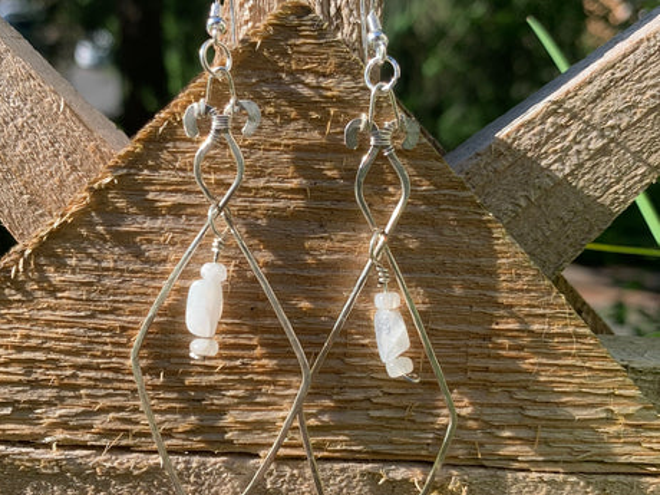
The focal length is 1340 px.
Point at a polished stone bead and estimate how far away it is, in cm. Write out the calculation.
Pixel: (205, 302)
Edges: (198, 336), (214, 264)
Span in pixels = √((214 − 198)² + (336 − 264)²) = 74 px
Actual span ≈ 1.1 cm
Distance = focal length × actual span ÷ span in pixels = 1340 × 1.1 ÷ 74 = 19.9 cm
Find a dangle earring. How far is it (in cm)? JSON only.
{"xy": [380, 261], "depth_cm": 20.8}
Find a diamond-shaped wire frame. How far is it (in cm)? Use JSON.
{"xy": [415, 316], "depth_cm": 20.3}
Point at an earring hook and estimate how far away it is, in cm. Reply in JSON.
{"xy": [370, 19], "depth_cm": 19.4}
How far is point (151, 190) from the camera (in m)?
0.208
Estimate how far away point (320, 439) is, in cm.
21.7
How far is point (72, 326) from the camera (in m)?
0.213
